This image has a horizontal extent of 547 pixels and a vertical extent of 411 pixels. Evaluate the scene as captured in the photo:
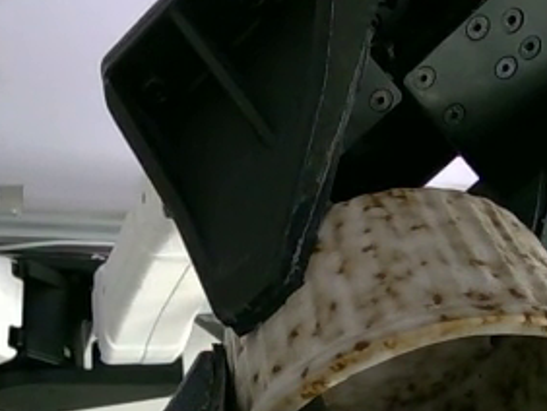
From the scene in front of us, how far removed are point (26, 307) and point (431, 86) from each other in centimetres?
36.1

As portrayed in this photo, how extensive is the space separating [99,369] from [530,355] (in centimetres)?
37.6

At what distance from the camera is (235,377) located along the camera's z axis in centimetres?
12.6

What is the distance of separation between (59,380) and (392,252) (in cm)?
39.3

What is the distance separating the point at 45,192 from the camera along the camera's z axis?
76.0cm

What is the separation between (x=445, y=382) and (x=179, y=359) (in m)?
0.361

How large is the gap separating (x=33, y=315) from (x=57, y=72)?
28.0 centimetres

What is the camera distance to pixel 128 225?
413 millimetres

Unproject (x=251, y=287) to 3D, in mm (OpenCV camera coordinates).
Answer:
(-4, 14, 128)

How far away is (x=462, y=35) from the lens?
17.4 centimetres

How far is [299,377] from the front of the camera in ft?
0.350

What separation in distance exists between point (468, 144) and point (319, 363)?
0.095 m

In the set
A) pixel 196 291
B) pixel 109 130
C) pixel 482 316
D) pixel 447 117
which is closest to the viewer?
pixel 482 316

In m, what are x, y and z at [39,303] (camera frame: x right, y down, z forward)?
(-0.147, 0.062, 0.475)

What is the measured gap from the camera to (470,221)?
12.4 cm

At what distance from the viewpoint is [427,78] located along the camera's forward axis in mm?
172

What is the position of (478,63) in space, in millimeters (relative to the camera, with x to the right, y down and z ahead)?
(47, -33, 178)

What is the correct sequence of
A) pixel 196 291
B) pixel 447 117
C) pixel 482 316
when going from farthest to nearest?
pixel 196 291
pixel 447 117
pixel 482 316

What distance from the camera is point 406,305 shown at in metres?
0.105

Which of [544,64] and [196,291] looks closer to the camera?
[544,64]

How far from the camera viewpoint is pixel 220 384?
123mm

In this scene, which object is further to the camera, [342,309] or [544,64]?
[544,64]

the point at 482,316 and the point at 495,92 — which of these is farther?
the point at 495,92
